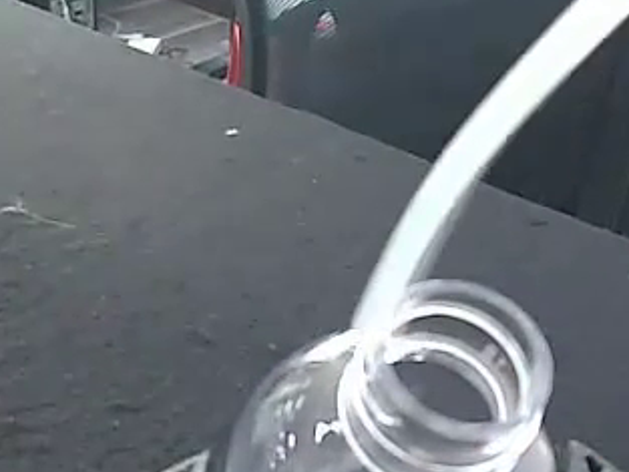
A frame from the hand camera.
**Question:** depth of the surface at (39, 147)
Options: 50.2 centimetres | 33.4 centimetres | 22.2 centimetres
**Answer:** 50.2 centimetres

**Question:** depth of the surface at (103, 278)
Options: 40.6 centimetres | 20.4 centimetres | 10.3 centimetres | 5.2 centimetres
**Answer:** 40.6 centimetres

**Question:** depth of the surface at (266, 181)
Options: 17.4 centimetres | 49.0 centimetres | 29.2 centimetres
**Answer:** 49.0 centimetres

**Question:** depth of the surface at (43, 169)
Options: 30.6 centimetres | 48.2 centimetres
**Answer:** 48.2 centimetres

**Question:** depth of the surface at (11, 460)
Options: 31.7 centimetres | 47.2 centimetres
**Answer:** 31.7 centimetres

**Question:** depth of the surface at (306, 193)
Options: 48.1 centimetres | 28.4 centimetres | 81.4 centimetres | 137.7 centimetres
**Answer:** 48.1 centimetres

